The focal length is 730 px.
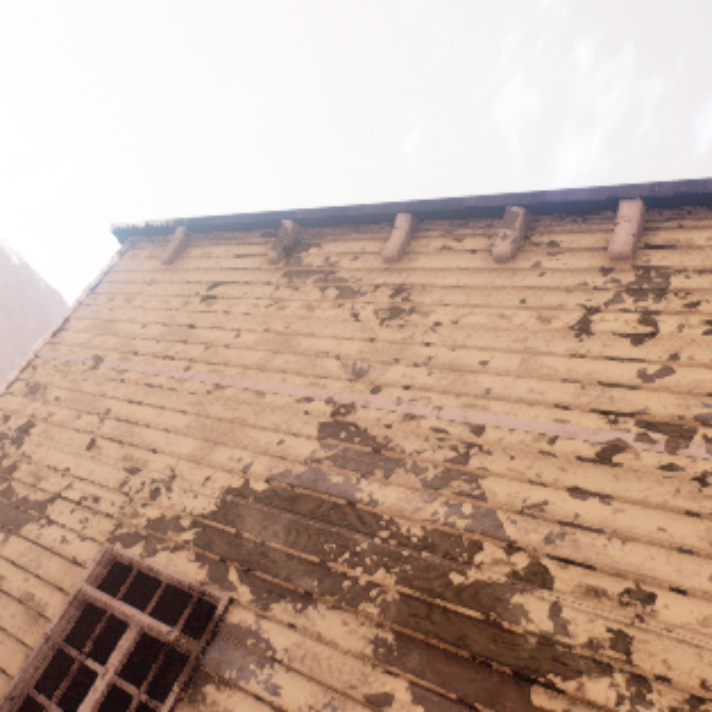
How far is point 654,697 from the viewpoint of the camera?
3801mm

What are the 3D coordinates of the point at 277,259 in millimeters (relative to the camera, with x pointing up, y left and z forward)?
(1047, 859, 7575)

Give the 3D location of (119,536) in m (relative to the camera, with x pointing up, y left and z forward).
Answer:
(-1.40, 1.93, 5.89)

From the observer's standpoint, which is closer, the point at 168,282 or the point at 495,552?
the point at 495,552

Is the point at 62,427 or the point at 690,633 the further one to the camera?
the point at 62,427

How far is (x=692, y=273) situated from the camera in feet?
17.4

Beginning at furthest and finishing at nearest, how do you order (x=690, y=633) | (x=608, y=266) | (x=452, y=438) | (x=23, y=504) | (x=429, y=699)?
(x=23, y=504), (x=608, y=266), (x=452, y=438), (x=429, y=699), (x=690, y=633)

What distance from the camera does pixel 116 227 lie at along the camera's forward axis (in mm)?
9523

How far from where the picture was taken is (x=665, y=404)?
473 cm

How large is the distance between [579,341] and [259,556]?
8.72 ft

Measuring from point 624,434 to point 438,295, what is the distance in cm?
201

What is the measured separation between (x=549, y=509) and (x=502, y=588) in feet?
1.78

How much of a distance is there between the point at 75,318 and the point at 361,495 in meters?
5.20

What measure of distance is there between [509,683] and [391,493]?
4.50 feet

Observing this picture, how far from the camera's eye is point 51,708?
203 inches

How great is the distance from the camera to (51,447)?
708 centimetres

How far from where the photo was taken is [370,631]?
14.9ft

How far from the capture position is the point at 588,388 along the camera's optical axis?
5032mm

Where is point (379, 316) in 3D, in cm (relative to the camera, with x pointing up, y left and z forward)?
(38, -17, 635)

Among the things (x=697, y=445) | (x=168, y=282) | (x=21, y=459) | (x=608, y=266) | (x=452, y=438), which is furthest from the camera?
(x=168, y=282)

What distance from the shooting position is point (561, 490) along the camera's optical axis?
4648 millimetres

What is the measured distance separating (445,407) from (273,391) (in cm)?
160

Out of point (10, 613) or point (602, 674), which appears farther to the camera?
point (10, 613)
